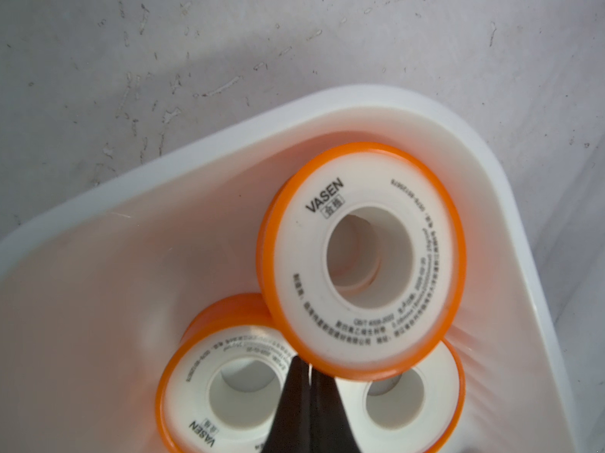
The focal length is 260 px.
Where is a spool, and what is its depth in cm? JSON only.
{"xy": [322, 247], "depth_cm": 8.1}
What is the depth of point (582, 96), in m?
0.16
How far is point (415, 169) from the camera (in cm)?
8.6
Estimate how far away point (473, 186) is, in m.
0.09
